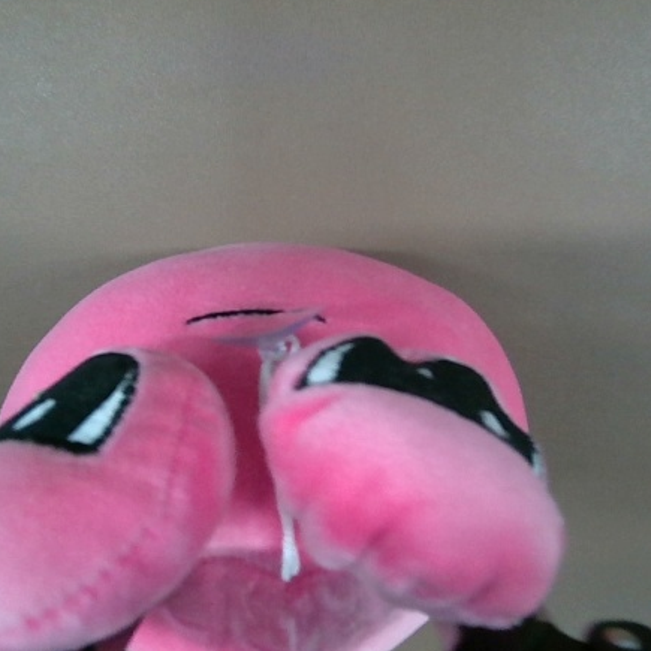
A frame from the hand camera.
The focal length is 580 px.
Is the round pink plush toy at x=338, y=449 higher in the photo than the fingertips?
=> yes
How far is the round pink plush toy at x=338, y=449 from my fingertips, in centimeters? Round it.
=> 9 cm
